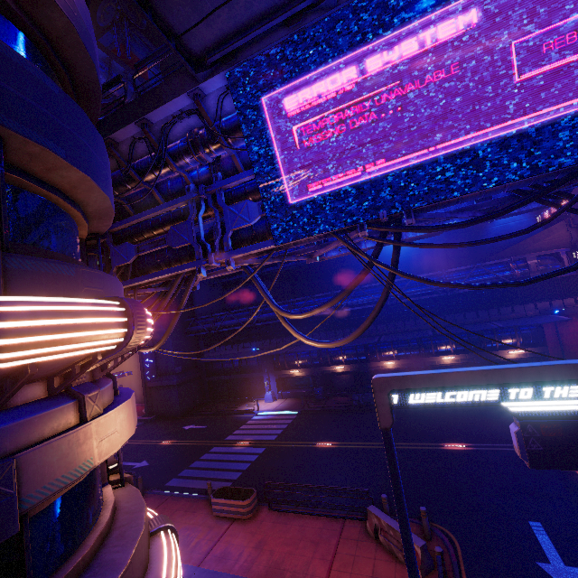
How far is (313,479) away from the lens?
1590cm

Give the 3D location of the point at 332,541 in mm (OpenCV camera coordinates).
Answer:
(1689, 9731, 11141)

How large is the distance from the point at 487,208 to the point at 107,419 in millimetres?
9711

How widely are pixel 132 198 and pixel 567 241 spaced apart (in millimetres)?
34778

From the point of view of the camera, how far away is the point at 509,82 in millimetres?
5477

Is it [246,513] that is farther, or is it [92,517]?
[246,513]

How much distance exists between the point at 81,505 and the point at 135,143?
9.63 m

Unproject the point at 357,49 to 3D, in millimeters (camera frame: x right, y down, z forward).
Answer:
(1436, -5049, 6086)

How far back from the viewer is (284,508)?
13516 mm

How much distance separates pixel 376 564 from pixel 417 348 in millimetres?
19998

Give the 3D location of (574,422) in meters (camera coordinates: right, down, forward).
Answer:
(4.58, 2.14, 4.63)

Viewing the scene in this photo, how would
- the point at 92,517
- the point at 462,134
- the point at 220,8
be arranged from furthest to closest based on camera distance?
the point at 220,8, the point at 462,134, the point at 92,517

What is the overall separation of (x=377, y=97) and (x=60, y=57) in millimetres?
6531

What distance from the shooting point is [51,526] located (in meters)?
4.18

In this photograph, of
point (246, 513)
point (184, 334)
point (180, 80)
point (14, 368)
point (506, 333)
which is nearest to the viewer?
point (14, 368)

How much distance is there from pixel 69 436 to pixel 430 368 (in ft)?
94.7

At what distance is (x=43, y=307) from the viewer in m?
3.15

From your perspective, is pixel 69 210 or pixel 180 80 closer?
pixel 69 210

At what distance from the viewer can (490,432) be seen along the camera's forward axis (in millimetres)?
17812

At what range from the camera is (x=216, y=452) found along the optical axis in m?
21.5

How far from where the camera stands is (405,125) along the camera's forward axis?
6.18 m

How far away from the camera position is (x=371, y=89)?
6203 mm

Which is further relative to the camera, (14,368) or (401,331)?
(401,331)
